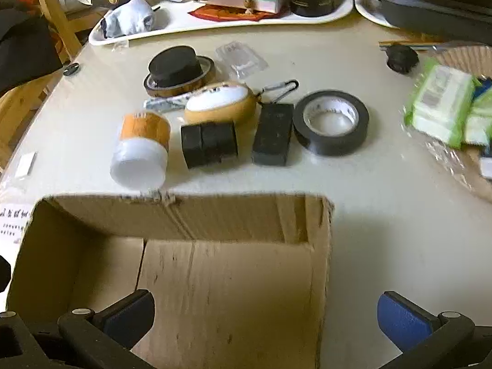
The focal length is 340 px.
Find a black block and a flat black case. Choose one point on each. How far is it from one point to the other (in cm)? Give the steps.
Black block: pixel (210, 144), depth: about 29.3 cm
Flat black case: pixel (272, 134), depth: about 31.2 cm
Gap in the image plane: about 5.6 cm
Depth gap = 31.2 - 29.3 = 1.9 cm
Distance = sqrt(gap in the image plane^2 + depth gap^2) = sqrt(5.6^2 + 1.9^2) = 5.9 cm
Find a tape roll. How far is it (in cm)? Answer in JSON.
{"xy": [331, 117], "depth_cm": 33.3}
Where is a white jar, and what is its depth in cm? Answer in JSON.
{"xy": [141, 150], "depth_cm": 28.0}
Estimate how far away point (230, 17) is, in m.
0.43
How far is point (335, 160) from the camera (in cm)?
30.9
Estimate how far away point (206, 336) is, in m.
0.25
